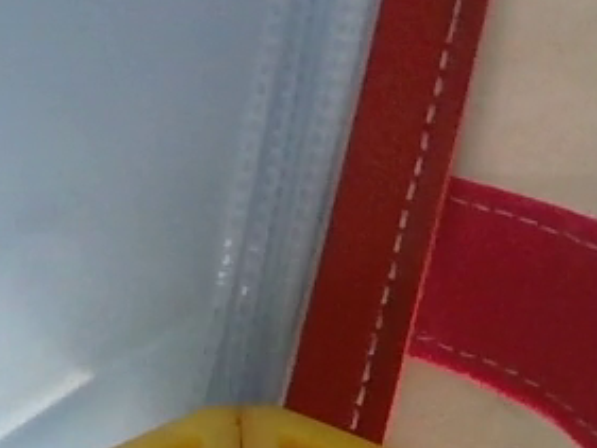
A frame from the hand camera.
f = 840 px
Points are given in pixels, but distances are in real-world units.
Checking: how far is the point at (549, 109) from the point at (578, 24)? 10 mm.
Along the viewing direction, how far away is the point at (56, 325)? 94 mm.
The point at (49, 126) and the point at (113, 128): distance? 8 mm.
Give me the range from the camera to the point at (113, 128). 91 mm.
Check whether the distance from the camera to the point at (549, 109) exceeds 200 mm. Nope.
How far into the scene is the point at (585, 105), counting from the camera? 96 mm.
